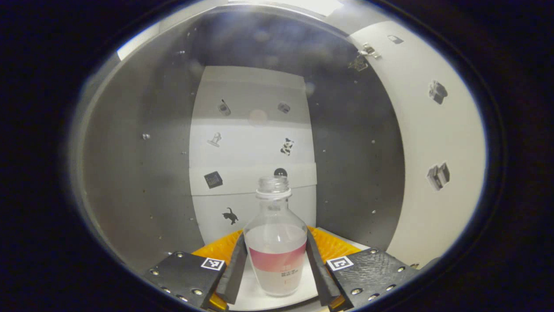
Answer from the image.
Looking at the point at (394, 154) and the point at (325, 80), the camera sits closer to the point at (394, 154).
For the point at (299, 90) versus the point at (193, 181), closer to the camera is the point at (193, 181).
In camera coordinates, the point at (271, 265) has a depth of 9.3 centimetres.
As far as I can tell, the point at (391, 197) is 18.3 centimetres from the camera.
As far as I can tell, the point at (337, 214) is 32.3 centimetres from the camera.
